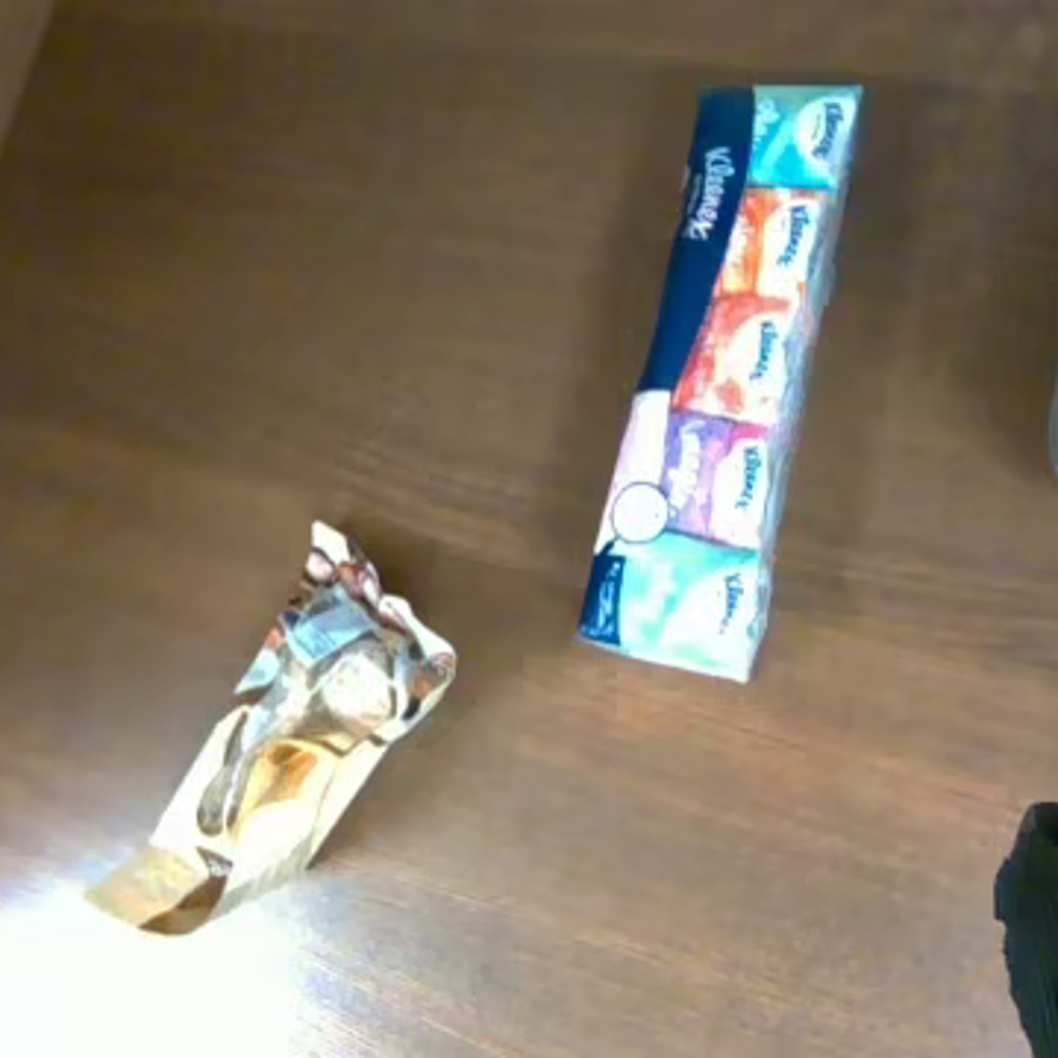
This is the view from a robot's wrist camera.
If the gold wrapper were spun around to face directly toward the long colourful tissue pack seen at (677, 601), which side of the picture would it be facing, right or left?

right

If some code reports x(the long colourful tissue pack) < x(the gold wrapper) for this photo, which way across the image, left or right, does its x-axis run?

left

